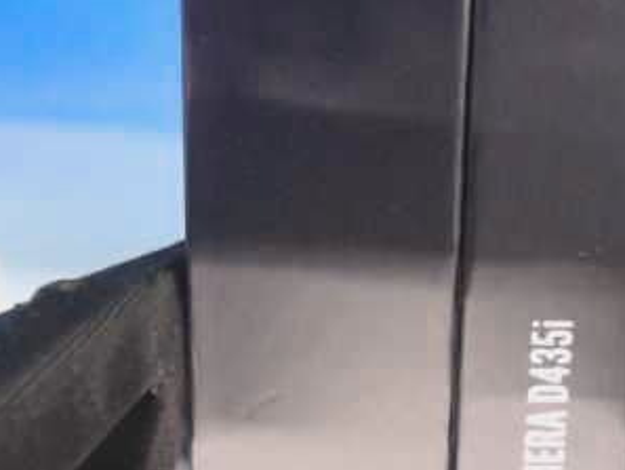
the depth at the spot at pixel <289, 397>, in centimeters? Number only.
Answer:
14.4
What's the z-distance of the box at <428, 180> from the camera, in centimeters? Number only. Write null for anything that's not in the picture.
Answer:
13.5
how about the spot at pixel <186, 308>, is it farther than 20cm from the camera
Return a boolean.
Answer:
False
